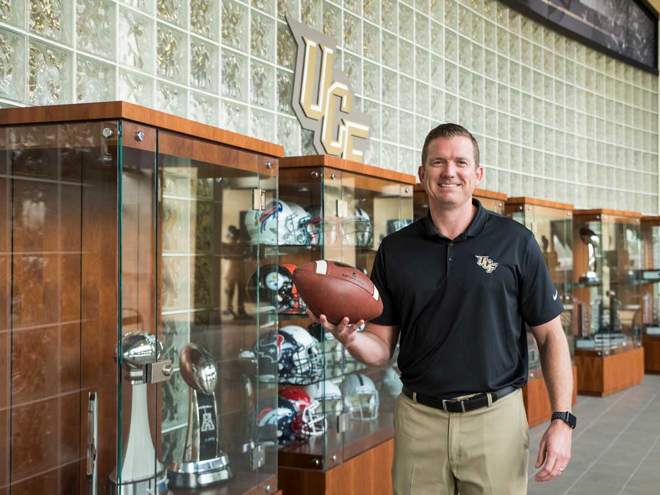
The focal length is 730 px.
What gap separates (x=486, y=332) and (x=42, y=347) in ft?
3.86

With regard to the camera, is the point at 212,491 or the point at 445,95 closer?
the point at 212,491

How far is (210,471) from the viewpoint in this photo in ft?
7.61

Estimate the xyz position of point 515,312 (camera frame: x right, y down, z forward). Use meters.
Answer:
(0.51, 0.18, 1.99)

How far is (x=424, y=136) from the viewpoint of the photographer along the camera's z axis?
507 centimetres

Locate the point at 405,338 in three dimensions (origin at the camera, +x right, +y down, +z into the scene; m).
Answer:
(0.21, 0.26, 2.05)

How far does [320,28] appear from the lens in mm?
3954

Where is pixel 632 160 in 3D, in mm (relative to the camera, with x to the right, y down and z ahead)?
(3654, -1050, 8760)

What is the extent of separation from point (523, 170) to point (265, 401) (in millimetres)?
4600

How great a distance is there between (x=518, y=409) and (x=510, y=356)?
0.49ft

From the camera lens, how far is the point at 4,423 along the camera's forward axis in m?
1.93

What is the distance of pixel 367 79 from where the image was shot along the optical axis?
443 cm

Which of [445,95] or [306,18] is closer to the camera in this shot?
[306,18]

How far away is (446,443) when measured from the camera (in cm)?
194

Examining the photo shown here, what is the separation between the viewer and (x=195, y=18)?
3.10m

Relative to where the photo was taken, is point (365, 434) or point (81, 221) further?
point (365, 434)

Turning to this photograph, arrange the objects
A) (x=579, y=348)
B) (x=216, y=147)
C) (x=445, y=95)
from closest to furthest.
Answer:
(x=216, y=147) < (x=445, y=95) < (x=579, y=348)

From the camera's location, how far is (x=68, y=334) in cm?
192

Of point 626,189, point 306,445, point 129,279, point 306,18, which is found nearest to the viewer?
point 129,279

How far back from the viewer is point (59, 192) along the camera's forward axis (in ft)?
6.30

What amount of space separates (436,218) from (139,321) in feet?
2.83

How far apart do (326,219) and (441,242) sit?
1.08m

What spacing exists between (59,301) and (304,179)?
4.44 feet
